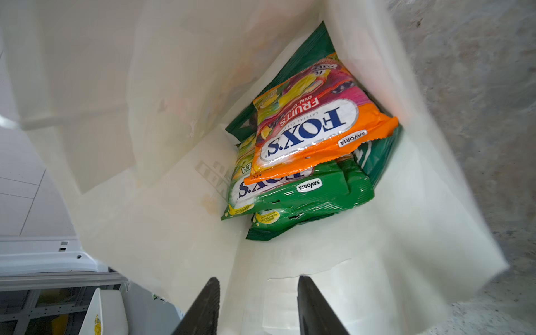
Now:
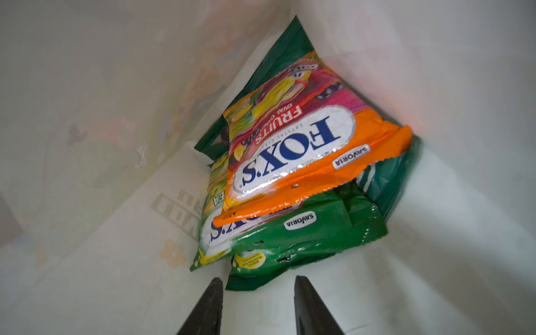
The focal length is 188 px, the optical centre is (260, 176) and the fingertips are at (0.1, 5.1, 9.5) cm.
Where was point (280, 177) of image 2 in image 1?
[297, 151]
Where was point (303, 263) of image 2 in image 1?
[308, 221]
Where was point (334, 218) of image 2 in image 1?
[335, 185]
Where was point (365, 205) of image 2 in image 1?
[360, 177]
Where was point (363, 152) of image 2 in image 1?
[362, 135]
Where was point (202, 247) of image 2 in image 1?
[231, 202]
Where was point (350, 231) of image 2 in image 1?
[347, 196]
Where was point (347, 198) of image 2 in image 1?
[347, 172]
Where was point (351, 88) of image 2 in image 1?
[360, 86]
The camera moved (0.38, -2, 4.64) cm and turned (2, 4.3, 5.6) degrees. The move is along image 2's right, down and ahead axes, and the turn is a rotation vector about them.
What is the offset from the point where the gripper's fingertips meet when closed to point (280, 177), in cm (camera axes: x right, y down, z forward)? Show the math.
Same point in image 1: (297, 151)
Lens distortion: small, but non-square pixels can throw off triangulation
Estimated depth ≈ 13.4 cm
Right of the camera = (x - centre x) · depth / focal length = (280 - 260) · 13.4 / 188 = 1.4 cm
Down from the camera = (y - centre y) · depth / focal length = (177 - 176) · 13.4 / 188 = 0.1 cm
From the fingertips = (right, down, depth) - fingertips = (1.4, 0.1, 13.4) - (0.1, 5.1, 9.5) = (1.3, -5.0, 3.9) cm
Is that point where the fingertips would close? no
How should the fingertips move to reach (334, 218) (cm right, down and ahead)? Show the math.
Same point in image 1: (335, 185)
Lens distortion: small
With the camera's turn undone = (335, 185) rotated by (-2, -4.3, -5.6) degrees = (320, 185)
Shift in y = 185 - 218 = -33 px
Pixels from centre = 185 - 176 = 9 px
Depth = (focal length · move down - pixels from centre · move ahead) / shift = (188 · (-2) - 9 · 4.64) / (-33) = (-376 - 41.76) / (-33) = -417.76 / (-33) = 12.7 cm
Right of the camera ≈ 5.0 cm
Down from the camera ≈ 2.6 cm
From the fingertips = (right, down, depth) - fingertips = (5.0, 2.6, 12.7) - (0.1, 5.1, 9.5) = (4.9, -2.5, 3.2) cm
Is that point where the fingertips would close? no
